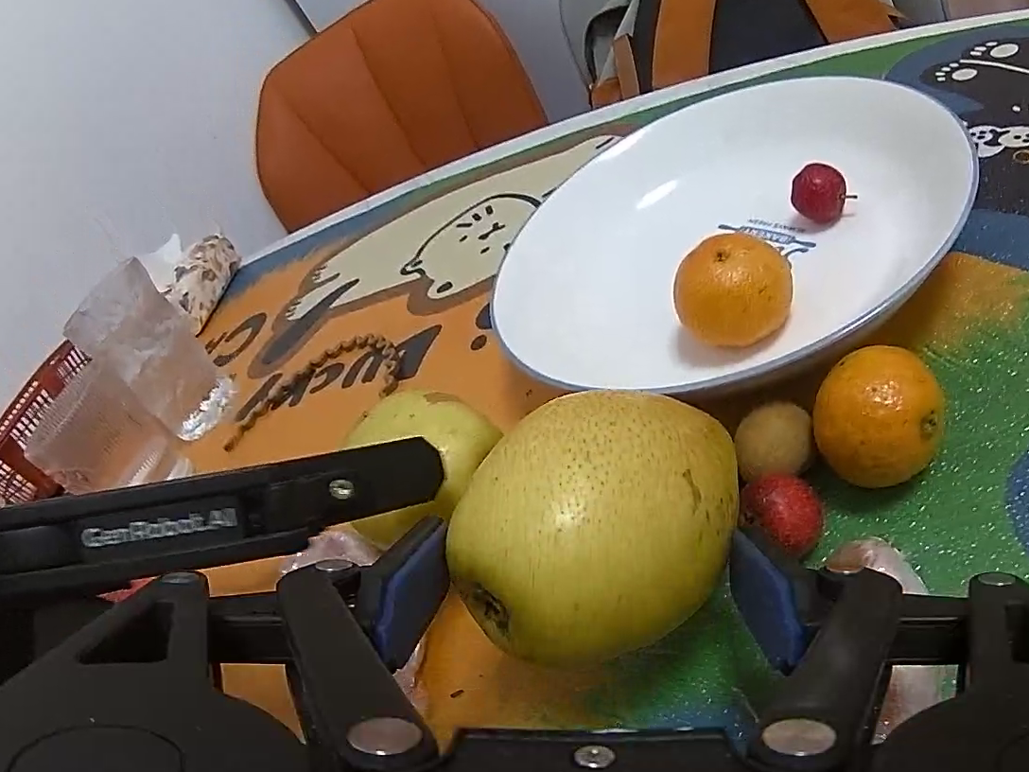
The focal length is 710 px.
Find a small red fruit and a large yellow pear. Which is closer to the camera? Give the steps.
Small red fruit: pixel (818, 192), depth ~ 27.3 cm
Large yellow pear: pixel (597, 524), depth ~ 12.4 cm
Compare the depths: 12.4 < 27.3
Closer: large yellow pear
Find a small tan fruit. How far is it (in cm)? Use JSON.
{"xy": [776, 439], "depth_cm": 20.1}
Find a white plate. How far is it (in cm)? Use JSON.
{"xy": [611, 250], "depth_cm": 33.0}
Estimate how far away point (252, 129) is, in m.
1.058
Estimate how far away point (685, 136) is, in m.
0.345
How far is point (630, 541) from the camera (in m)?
0.124
